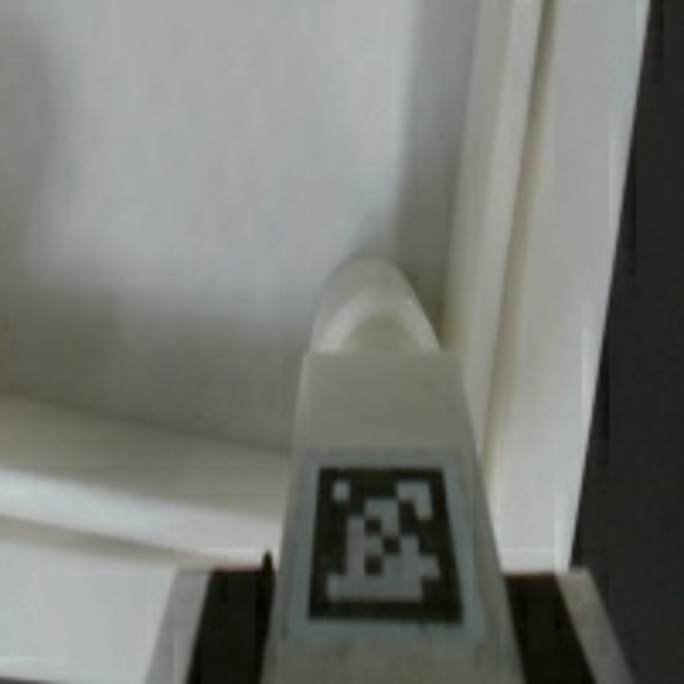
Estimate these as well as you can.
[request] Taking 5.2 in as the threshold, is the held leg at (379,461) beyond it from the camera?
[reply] no
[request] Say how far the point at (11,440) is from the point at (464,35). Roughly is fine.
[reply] The point at (11,440) and the point at (464,35) are 5 in apart.
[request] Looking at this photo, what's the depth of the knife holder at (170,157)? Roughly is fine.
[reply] I can't see the knife holder here.
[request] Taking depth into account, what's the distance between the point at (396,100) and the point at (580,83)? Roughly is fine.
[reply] From the point at (396,100) to the point at (580,83) it is 2 in.
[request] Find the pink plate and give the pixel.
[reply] There isn't a pink plate in this view.
